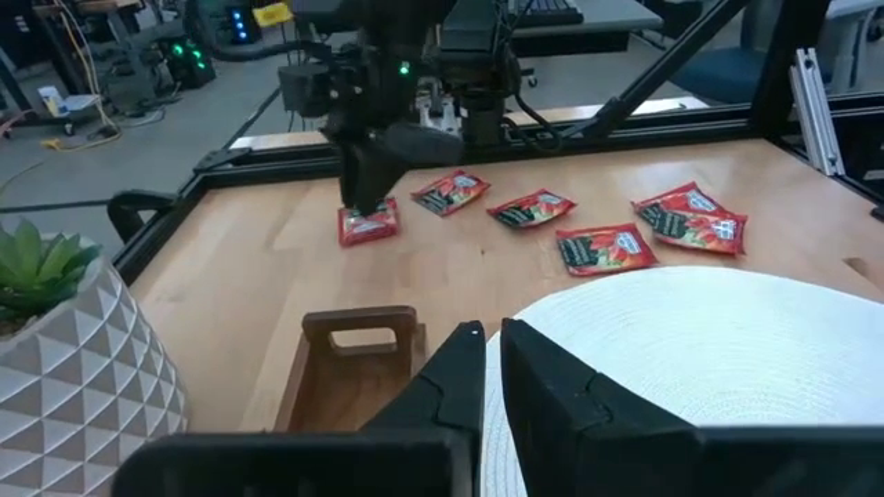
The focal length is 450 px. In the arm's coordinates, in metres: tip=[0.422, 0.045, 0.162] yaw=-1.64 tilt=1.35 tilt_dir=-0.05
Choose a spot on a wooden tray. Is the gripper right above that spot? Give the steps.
Wooden tray: at (348, 378)
Spot straight below the gripper: below the image
Offset right in the image ~ -0.091 m
Offset up in the image ~ 0.130 m
Image right, in the arm's axes = (cos(yaw), sin(yaw)) = (cos(-1.64), sin(-1.64)) = (-0.069, -0.998)
Image up, in the arm's axes = (-sin(yaw), cos(yaw)) = (0.998, -0.069)
Move = offset right * image right + offset up * image up = -0.091 * (-0.069, -0.998) + 0.130 * (0.998, -0.069) = (0.136, 0.082) m
Target = tip + move = (0.422, 0.045) + (0.136, 0.082) = (0.558, 0.127) m
Distance to move = sqrt(0.136**2 + 0.082**2) = 0.159 m
Lined up (within 0.02 m)? 0.159 >= 0.02, so no
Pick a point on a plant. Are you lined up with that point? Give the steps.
Plant: at (44, 264)
Spot straight below the gripper: below the image
Offset right in the image ~ -0.205 m
Offset up in the image ~ 0.093 m
Image right, in the arm's axes = (cos(yaw), sin(yaw)) = (cos(-1.64), sin(-1.64)) = (-0.069, -0.998)
Image up, in the arm's axes = (-sin(yaw), cos(yaw)) = (0.998, -0.069)
Move = offset right * image right + offset up * image up = -0.205 * (-0.069, -0.998) + 0.093 * (0.998, -0.069) = (0.107, 0.198) m
Target = tip + move = (0.422, 0.045) + (0.107, 0.198) = (0.529, 0.243) m
Distance to move = sqrt(0.107**2 + 0.198**2) = 0.225 m
Lined up (within 0.02 m)? 0.225 >= 0.02, so no
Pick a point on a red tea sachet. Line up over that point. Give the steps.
Red tea sachet: at (602, 250)
Spot straight below the gripper: below the image
Offset right in the image ~ 0.115 m
Offset up in the image ~ 0.253 m
Image right, in the arm's axes = (cos(yaw), sin(yaw)) = (cos(-1.64), sin(-1.64)) = (-0.069, -0.998)
Image up, in the arm's axes = (-sin(yaw), cos(yaw)) = (0.998, -0.069)
Move = offset right * image right + offset up * image up = 0.115 * (-0.069, -0.998) + 0.253 * (0.998, -0.069) = (0.245, -0.132) m
Target = tip + move = (0.422, 0.045) + (0.245, -0.132) = (0.667, -0.087) m
Distance to move = sqrt(0.245**2 + (-0.132)**2) = 0.278 m
Lined up to begin with (within 0.02 m)? 0.278 >= 0.02, so no
